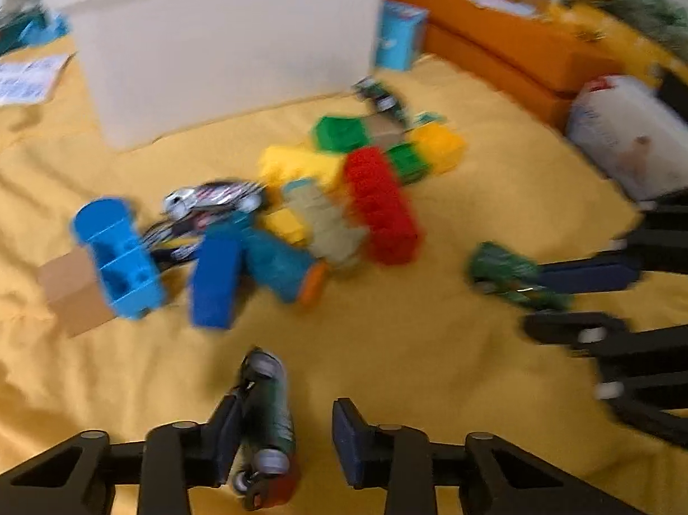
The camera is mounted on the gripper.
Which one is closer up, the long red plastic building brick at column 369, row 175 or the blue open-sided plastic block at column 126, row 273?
The blue open-sided plastic block
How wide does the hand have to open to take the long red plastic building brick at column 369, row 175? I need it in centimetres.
2.6 cm
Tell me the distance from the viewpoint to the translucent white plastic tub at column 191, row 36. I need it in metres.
0.232 m
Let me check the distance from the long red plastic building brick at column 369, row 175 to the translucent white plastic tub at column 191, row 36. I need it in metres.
0.156 m
